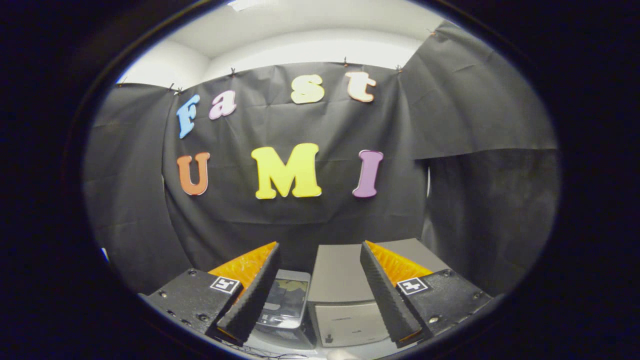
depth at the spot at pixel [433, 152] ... 16.7 inches
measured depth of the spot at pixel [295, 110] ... 15.4 inches
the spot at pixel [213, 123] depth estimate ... 15.2 inches
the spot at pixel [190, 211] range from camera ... 17.0 inches
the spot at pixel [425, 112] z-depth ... 15.7 inches
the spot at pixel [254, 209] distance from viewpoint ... 17.3 inches
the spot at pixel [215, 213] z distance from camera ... 17.2 inches
